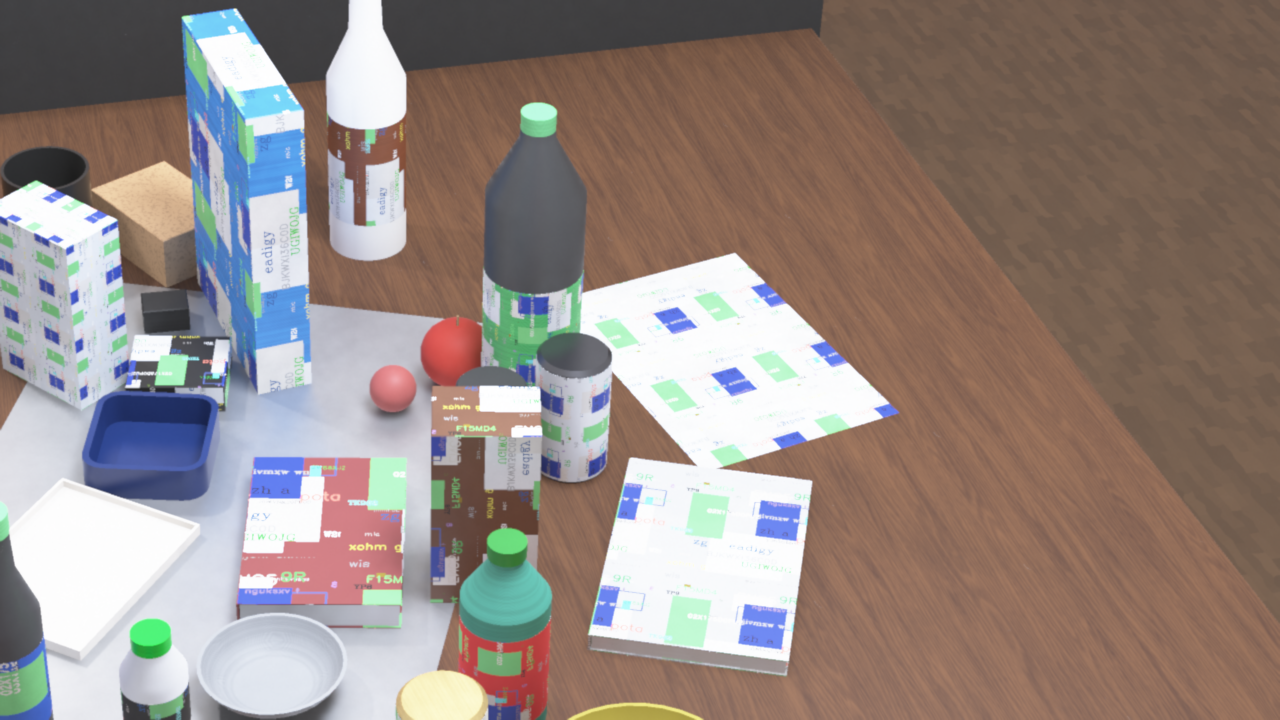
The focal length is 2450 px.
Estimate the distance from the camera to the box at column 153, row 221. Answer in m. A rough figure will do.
2.4 m

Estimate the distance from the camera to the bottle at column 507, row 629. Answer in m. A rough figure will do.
1.8 m

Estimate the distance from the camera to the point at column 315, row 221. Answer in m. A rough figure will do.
2.5 m

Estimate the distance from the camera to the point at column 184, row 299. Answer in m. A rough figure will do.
2.3 m

